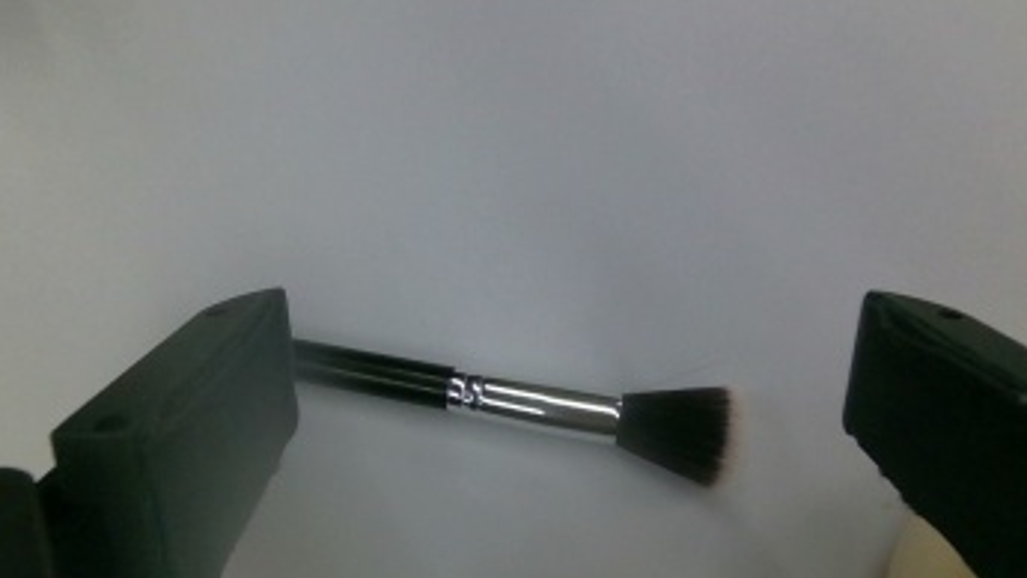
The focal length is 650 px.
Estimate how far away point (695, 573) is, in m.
0.165
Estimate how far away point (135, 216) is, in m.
0.215
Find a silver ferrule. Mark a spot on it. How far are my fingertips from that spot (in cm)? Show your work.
Where the fingertips would meet: at (562, 313), depth ≈ 11.2 cm
Silver ferrule: at (576, 412), depth ≈ 17.2 cm
Forward = object depth - fingertip depth = 17.2 - 11.2 = 6.0 cm
Right of the fingertips ≈ 0.9 cm
Down from the fingertips ≈ 3.0 cm
Distance = sqrt(forward^2 + right^2 + down^2) = sqrt(6.0^2 + 0.9^2 + 3.0^2) = 6.8 cm
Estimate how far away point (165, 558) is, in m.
0.063
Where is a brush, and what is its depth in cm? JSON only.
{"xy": [662, 424], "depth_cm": 16.6}
